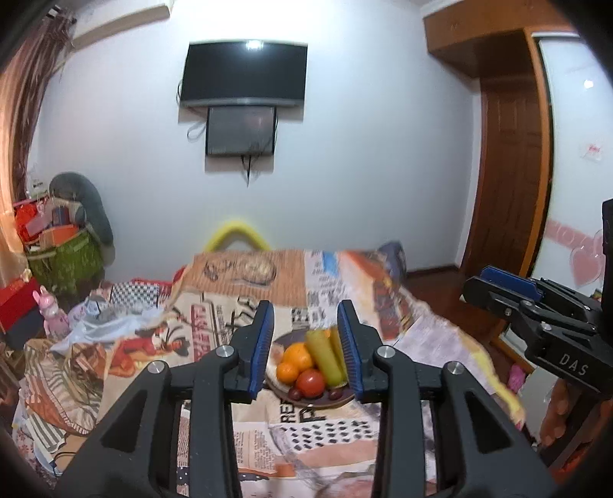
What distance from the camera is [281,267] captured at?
0.74 m

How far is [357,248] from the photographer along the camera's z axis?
172.8cm

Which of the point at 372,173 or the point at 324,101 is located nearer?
the point at 324,101

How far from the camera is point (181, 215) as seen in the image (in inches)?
50.86

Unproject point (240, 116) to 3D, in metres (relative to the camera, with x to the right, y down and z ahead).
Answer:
(-0.368, -0.728, 1.132)

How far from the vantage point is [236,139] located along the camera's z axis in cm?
117.3

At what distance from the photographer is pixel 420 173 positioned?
1.66 meters

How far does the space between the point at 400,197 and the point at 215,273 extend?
1.51m

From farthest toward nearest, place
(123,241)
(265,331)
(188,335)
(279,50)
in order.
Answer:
(123,241)
(279,50)
(188,335)
(265,331)

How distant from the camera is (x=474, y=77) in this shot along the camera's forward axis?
140.4cm

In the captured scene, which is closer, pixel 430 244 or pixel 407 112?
pixel 407 112

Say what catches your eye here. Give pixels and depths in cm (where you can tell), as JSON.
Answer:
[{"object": "door", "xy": [506, 169]}, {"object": "TV", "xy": [245, 73], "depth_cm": 104.3}, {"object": "oranges", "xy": [297, 356], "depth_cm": 37.0}]

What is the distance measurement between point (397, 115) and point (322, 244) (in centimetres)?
111.4

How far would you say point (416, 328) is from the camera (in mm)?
501

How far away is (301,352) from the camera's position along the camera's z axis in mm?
377

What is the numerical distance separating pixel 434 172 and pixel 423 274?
0.96 m

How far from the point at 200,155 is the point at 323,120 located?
30.78 inches

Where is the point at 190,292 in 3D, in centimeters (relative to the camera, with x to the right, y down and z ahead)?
(-29.4, 11.5, 53.5)
